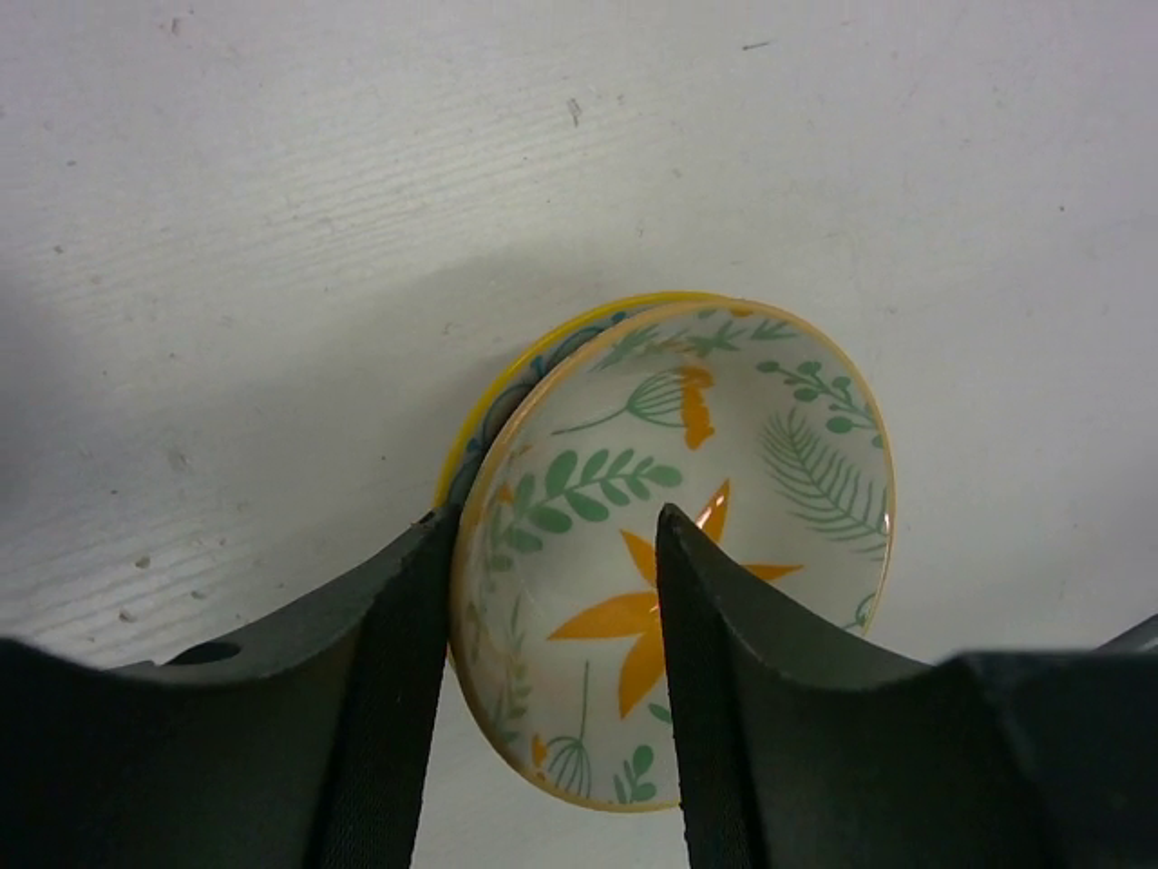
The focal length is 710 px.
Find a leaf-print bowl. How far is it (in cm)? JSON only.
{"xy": [717, 408], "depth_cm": 19.4}
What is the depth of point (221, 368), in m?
0.182
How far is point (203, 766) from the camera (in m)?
0.058
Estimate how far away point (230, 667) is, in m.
0.073
